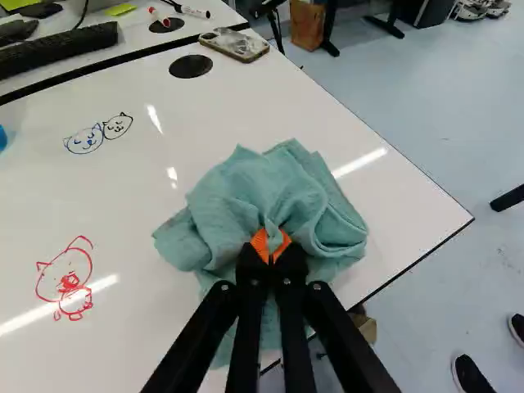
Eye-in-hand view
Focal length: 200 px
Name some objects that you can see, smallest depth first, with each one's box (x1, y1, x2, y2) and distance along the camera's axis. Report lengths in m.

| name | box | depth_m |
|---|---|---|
| smartphone | [198, 28, 269, 63] | 0.418 |
| whiteboard marker | [147, 7, 170, 28] | 0.466 |
| whiteboard marker | [173, 3, 211, 19] | 0.498 |
| black shoe | [451, 355, 495, 393] | 0.693 |
| brown paper bag | [290, 0, 324, 52] | 1.795 |

